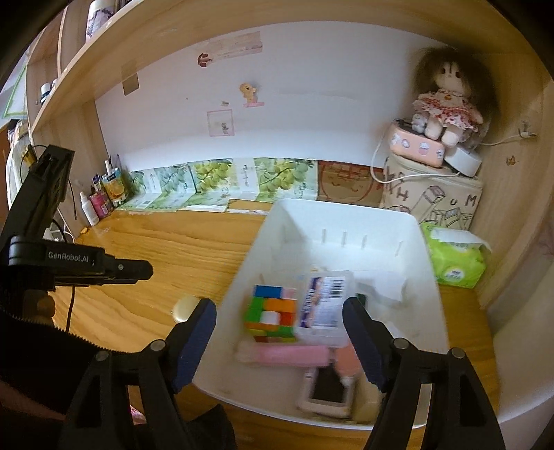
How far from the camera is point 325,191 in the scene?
1.656 feet

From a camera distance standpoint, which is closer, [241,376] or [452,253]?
[241,376]

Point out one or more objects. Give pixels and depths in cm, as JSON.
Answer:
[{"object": "barcode label", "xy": [323, 306], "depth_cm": 22.2}, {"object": "pink bar", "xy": [284, 354], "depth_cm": 20.7}, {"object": "dark screen", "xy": [327, 385], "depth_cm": 18.6}]

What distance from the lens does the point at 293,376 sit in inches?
8.68

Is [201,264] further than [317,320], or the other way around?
[201,264]

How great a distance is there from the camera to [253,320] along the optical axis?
0.738 ft

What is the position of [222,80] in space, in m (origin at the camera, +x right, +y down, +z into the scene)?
(-0.132, -0.376, 0.369)

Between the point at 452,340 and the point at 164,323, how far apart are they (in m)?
0.443

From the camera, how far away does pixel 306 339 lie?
0.211m

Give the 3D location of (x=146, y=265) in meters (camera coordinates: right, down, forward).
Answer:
(-0.115, 0.018, 0.157)

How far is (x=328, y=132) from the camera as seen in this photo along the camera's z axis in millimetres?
407

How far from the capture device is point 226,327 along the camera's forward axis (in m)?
0.213

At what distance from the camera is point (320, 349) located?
20.2 cm

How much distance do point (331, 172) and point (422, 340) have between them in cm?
39.6

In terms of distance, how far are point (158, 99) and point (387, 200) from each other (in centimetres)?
63.4

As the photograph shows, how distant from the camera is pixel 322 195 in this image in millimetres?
513

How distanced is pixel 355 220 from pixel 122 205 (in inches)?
30.25

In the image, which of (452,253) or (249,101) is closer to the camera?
(452,253)
